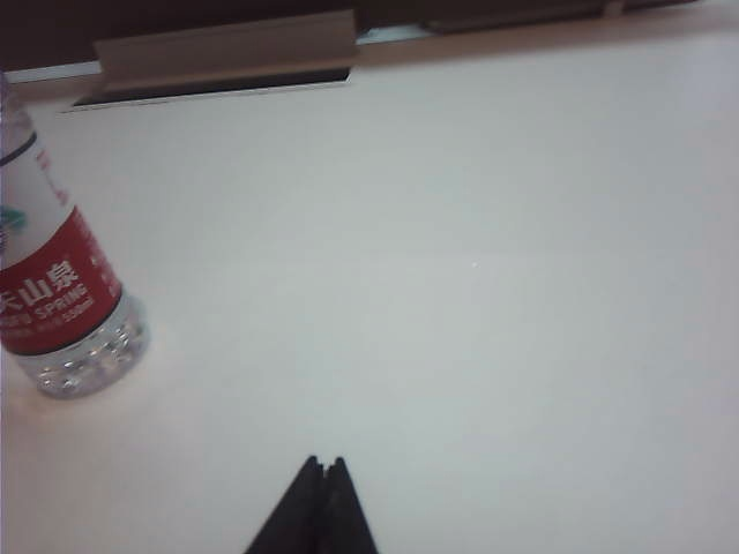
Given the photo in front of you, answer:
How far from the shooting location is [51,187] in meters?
0.237

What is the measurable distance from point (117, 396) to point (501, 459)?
19.8 centimetres

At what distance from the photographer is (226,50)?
70.8 centimetres

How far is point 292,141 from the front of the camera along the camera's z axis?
509 mm

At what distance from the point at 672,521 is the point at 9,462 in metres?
0.292

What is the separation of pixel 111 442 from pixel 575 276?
0.259 metres

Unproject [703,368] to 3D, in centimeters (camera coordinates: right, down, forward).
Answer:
(15.0, 4.3, 24.1)

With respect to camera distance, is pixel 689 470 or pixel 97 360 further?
pixel 97 360

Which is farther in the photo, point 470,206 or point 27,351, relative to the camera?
point 470,206

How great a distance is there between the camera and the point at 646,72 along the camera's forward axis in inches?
20.27

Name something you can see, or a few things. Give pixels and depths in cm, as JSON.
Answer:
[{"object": "bottle", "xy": [58, 300], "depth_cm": 24.7}]

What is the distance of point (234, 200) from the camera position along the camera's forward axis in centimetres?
43.2

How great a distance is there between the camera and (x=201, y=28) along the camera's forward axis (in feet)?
2.290

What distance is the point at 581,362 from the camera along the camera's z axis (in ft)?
0.829

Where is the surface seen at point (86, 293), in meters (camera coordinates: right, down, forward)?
(-0.142, 0.009, 0.258)

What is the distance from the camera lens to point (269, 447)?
24.0 cm

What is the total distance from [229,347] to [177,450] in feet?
0.212

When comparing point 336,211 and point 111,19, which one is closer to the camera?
point 336,211
